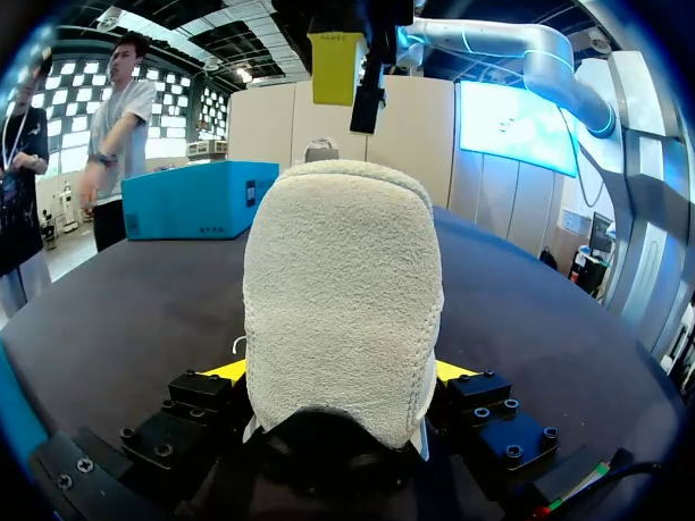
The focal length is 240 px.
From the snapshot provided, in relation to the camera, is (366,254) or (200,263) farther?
(200,263)

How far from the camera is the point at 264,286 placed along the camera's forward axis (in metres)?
0.073

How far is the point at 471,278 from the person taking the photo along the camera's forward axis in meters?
0.302

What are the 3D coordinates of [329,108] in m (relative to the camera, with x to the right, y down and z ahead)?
(-0.164, -1.510, 2.034)

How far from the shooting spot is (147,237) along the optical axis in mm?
378

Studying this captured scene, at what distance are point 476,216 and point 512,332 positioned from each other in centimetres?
225.9

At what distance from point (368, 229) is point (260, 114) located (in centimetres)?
280.5

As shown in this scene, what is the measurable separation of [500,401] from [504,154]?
206.2 cm

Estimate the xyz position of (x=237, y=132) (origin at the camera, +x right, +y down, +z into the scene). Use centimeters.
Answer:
(-123.7, -148.3, 226.0)

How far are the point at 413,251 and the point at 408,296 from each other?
14 millimetres

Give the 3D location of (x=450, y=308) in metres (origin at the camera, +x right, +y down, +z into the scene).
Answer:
(0.106, 0.048, 0.229)

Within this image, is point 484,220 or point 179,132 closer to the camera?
point 484,220

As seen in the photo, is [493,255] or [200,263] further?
[493,255]

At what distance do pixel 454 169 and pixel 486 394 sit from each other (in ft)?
7.563

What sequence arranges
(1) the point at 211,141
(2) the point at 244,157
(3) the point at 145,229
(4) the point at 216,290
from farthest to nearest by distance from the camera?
(1) the point at 211,141, (2) the point at 244,157, (3) the point at 145,229, (4) the point at 216,290

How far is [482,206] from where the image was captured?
83.77 inches

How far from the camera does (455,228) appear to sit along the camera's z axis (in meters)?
0.599

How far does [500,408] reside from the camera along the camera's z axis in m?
0.063

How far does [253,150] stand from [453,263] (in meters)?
2.616

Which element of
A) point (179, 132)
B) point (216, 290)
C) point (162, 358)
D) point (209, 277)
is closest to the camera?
point (162, 358)

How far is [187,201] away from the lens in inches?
14.14

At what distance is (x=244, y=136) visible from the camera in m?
2.275

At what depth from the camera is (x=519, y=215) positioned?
2.064 metres
